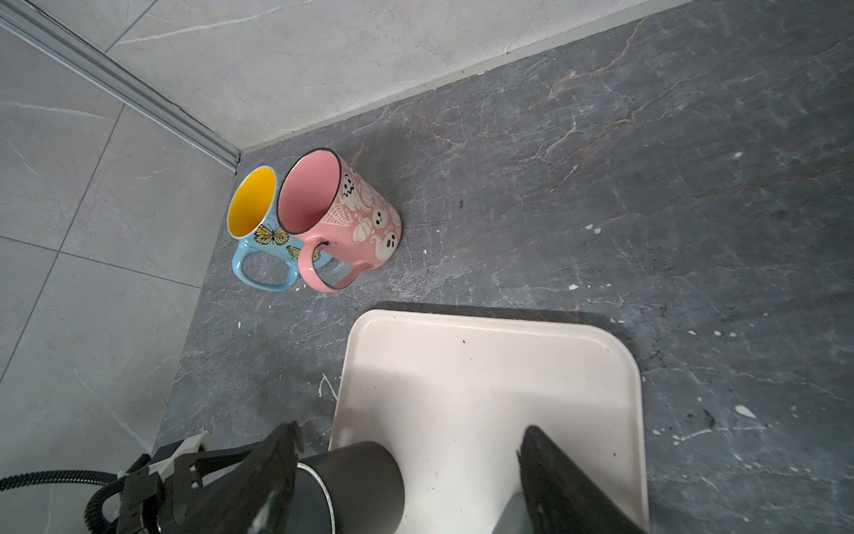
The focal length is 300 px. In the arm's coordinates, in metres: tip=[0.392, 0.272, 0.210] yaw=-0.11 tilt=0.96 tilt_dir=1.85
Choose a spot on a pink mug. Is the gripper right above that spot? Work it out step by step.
Pink mug: pixel (336, 214)
Spot straight below the gripper: (515, 413)
Offset right in the picture: about -0.116 m
Offset up in the picture: about 0.158 m
Picture right, in the arm's axes = (cos(yaw), sin(yaw)) = (cos(-0.11), sin(-0.11)) = (0.994, -0.110)
Picture up, in the arm's axes = (-sin(yaw), cos(yaw)) = (0.110, 0.994)
Move = offset right * picture right + offset up * picture up = -0.116 * (0.994, -0.110) + 0.158 * (0.110, 0.994) = (-0.098, 0.170) m
New position = tip + move = (0.392, 0.272) + (-0.098, 0.170) = (0.294, 0.442) m
Length of the move = sqrt((-0.098)^2 + 0.170^2) = 0.196 m
Lined up (within 0.02 m)? 0.196 >= 0.02, so no
